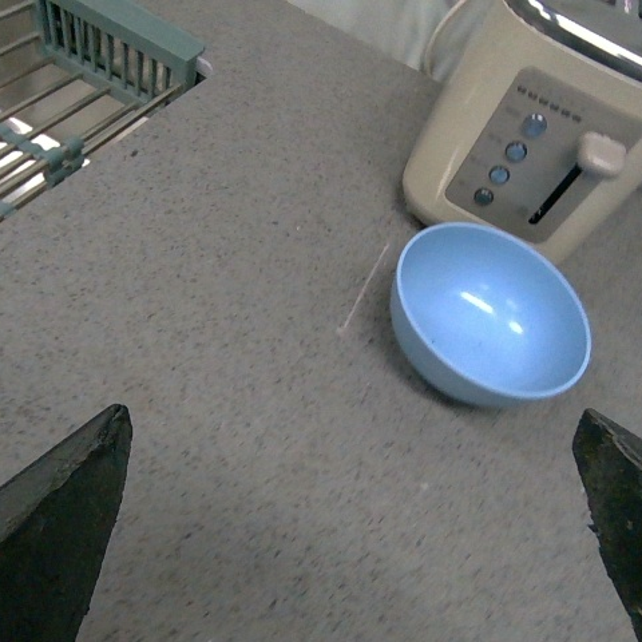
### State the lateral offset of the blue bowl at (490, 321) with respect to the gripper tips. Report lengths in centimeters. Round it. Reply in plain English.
With respect to the gripper tips, the lateral displacement of the blue bowl at (490, 321) is 13 cm to the right.

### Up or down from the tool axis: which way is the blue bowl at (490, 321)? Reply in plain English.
In the gripper's own frame, pointing straight at the blue bowl at (490, 321) requires the gripper to move down.

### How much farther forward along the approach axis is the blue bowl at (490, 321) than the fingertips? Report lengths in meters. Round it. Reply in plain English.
In the gripper's forward direction, the gap from the tips to the blue bowl at (490, 321) measures 0.27 m.

